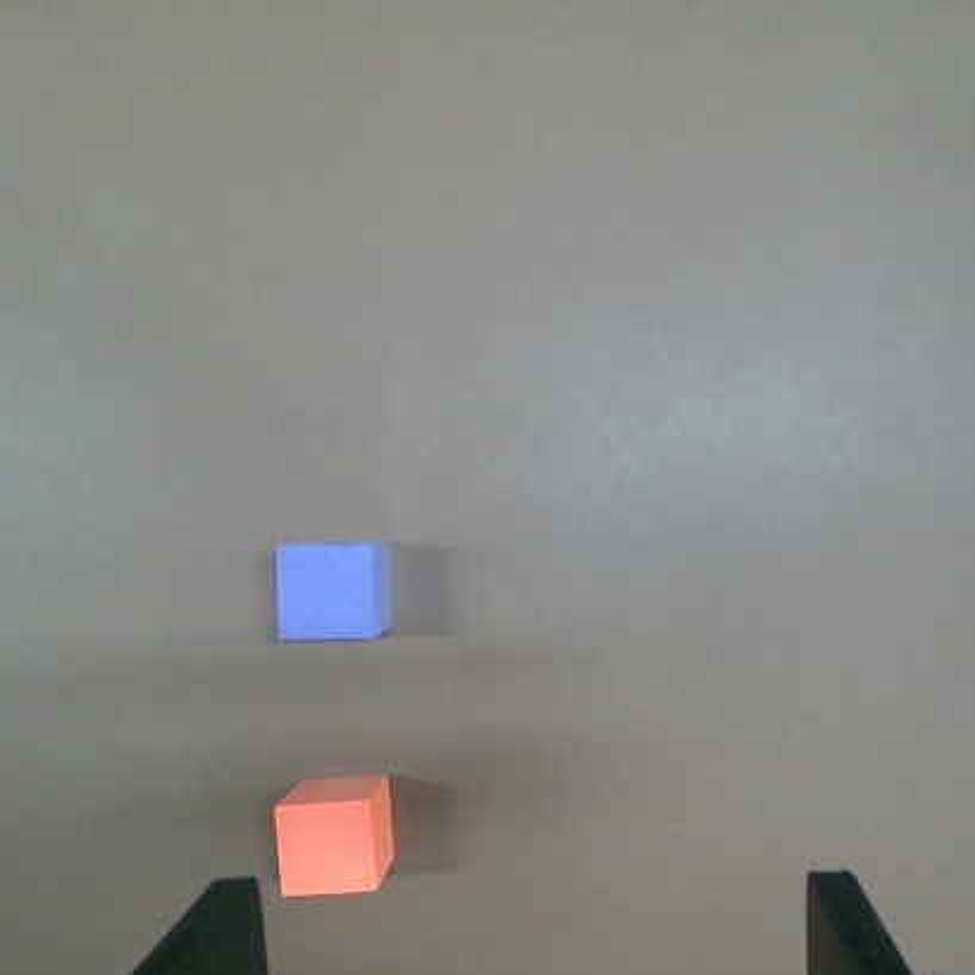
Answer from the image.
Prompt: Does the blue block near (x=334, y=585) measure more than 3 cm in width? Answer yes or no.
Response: Yes.

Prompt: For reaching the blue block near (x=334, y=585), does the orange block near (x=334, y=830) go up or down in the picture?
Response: up

